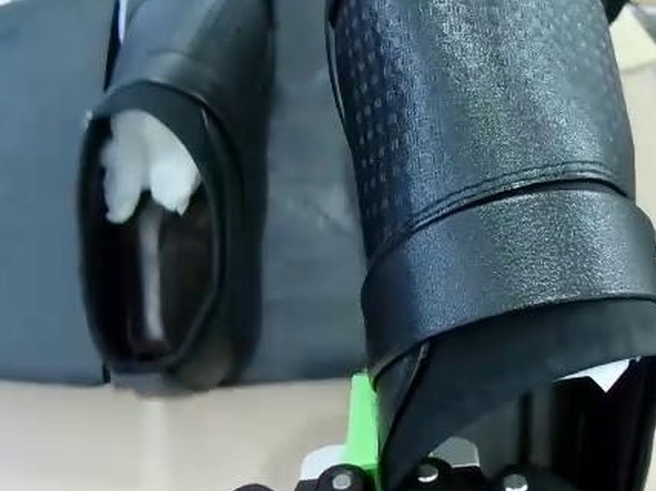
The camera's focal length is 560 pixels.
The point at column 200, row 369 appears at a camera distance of 0.224 metres.
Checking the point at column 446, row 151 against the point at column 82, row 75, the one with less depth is the point at column 446, row 151.
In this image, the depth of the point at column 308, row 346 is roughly 0.295 metres.
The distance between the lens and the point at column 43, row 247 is 0.309 metres.
